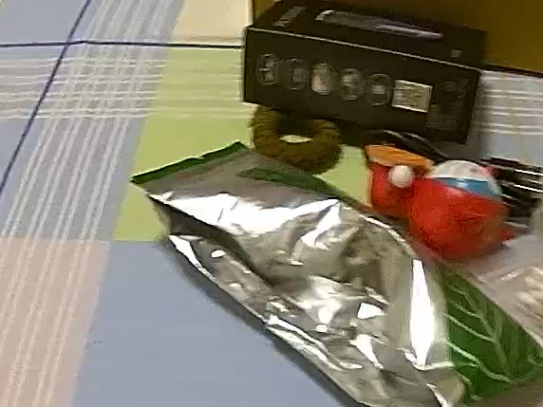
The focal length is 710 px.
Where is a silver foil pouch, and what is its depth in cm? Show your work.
Position in the image: (380, 316)
Edges: (285, 342), (384, 219)
Apparent size = sqrt((384 - 285)**2 + (342 - 219)**2) = 158 px
Physical size ~ 6.4 cm
Depth = focal length * physical size / apparent size = 710 * 6.4 / 158 = 28.8 cm
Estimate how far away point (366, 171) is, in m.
0.37
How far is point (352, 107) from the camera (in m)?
0.37
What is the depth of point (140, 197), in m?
0.35
